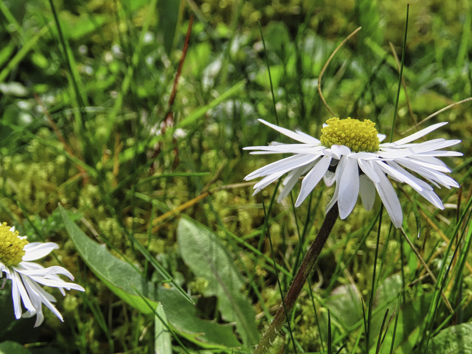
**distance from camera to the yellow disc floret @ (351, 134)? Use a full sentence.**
Judging by eye, the yellow disc floret @ (351, 134) is 8.3 centimeters from the camera.

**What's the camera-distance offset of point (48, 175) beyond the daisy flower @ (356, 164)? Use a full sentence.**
The depth offset of point (48, 175) relative to the daisy flower @ (356, 164) is 5.1 centimeters.

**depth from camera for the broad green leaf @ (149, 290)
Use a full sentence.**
The picture puts the broad green leaf @ (149, 290) at a depth of 9.9 centimeters.

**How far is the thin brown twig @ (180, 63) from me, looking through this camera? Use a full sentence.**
The thin brown twig @ (180, 63) is at a depth of 11.8 centimeters.

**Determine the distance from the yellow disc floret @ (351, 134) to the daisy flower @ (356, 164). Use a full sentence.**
The 3D distance between the yellow disc floret @ (351, 134) and the daisy flower @ (356, 164) comes to 0.5 centimeters.

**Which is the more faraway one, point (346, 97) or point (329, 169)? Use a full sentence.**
As for point (346, 97) and point (329, 169), the farther away is point (346, 97).

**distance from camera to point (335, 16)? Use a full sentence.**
Point (335, 16) is at a depth of 17.5 centimeters.

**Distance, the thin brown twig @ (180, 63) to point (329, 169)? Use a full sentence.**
Going straight from the thin brown twig @ (180, 63) to point (329, 169) covers 4.3 centimeters.

